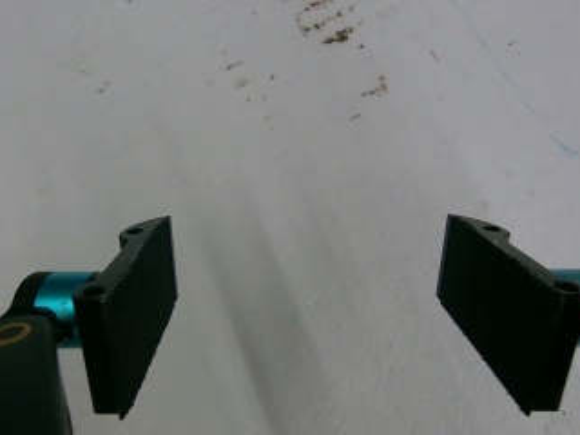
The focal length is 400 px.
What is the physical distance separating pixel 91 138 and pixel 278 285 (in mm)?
112

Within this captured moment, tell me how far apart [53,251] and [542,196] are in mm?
222

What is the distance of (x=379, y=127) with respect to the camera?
7.43 inches

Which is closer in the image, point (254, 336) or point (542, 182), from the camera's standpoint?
point (254, 336)

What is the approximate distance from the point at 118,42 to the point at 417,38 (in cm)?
15.0

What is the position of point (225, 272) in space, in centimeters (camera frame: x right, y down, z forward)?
(-2.8, 2.4, 17.1)

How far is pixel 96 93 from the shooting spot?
0.187m

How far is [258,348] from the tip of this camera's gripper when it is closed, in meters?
0.073

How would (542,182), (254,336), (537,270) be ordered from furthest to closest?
(542,182) > (254,336) > (537,270)

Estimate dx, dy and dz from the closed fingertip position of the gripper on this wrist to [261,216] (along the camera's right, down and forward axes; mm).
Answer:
(-15, -7, 65)

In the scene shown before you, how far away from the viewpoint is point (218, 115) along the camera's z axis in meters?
0.187

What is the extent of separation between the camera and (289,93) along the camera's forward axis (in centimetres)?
19.1

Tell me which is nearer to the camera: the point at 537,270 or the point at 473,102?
the point at 537,270

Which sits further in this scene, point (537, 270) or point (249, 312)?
point (249, 312)

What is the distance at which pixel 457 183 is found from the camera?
184 mm

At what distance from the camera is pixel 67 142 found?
181 millimetres

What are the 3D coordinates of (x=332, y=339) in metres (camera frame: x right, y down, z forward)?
(0.018, 0.051, 0.167)

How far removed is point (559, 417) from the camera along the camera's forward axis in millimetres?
164

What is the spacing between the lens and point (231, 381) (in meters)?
0.162

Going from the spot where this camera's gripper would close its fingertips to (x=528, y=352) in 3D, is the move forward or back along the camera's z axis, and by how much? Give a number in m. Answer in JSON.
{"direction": "back", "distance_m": 0.036}

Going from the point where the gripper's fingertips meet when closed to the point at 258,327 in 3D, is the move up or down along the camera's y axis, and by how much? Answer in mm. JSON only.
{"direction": "down", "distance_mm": 40}

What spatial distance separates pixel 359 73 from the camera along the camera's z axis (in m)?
0.194

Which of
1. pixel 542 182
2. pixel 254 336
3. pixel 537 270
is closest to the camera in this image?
pixel 537 270

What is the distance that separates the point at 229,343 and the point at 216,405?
25mm

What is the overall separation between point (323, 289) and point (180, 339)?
65 millimetres

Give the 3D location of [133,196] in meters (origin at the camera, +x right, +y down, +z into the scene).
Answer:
(-0.072, -0.010, 0.177)

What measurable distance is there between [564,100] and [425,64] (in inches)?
2.67
